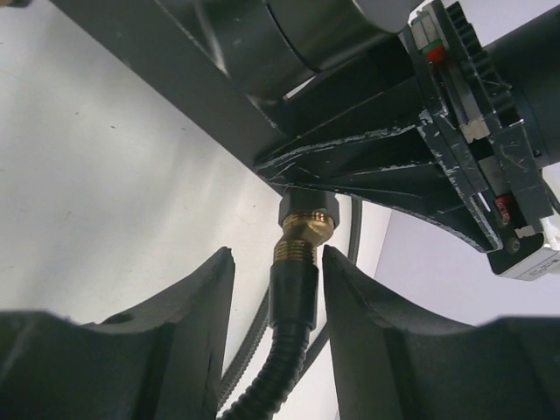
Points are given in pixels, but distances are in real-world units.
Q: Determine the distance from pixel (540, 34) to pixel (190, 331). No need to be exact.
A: About 15 cm, straight-line.
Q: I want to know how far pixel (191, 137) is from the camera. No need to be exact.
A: The depth is 23 cm.
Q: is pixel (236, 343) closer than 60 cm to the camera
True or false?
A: True
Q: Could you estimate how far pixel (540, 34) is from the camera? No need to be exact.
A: Pixel (540, 34) sits about 12 cm away.
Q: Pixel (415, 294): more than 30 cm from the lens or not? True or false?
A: True
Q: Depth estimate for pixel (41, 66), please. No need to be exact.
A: That's 15 cm.
